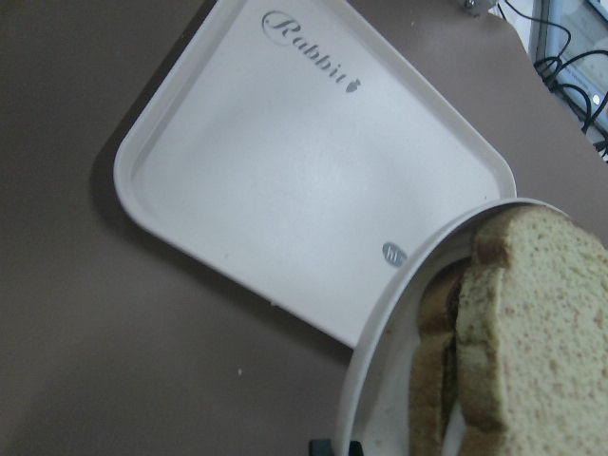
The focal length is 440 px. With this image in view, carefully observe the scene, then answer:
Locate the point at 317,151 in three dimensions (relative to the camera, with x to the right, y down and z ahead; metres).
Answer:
(0.009, -0.056, 0.313)

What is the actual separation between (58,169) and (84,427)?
13.0cm

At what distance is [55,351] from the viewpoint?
215mm

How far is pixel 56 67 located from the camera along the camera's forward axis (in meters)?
0.232

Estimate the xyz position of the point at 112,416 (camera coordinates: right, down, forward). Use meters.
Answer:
(-0.097, 0.094, 0.224)

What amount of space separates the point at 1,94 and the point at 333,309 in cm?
22.5

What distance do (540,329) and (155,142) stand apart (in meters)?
0.214

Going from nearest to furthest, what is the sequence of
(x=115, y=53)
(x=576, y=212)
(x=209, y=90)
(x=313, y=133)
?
(x=115, y=53)
(x=209, y=90)
(x=313, y=133)
(x=576, y=212)

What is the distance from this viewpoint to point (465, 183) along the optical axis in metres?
0.393

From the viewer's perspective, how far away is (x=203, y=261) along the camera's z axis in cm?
25.1

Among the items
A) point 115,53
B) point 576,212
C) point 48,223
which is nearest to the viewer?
point 48,223

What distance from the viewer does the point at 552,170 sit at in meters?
0.473

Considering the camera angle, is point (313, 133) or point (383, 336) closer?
point (383, 336)

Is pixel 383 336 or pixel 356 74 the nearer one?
pixel 383 336

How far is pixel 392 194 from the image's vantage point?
13.59 inches

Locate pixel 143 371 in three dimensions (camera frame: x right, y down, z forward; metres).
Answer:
(-0.085, 0.075, 0.235)

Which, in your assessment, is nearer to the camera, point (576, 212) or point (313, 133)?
point (313, 133)

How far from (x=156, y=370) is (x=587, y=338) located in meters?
0.207

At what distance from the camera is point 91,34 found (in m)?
0.243

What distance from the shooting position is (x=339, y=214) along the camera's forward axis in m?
0.315

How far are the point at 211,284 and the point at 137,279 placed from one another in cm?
4.2

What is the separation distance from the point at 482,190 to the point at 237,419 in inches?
11.35

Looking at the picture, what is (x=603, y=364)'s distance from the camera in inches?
7.18
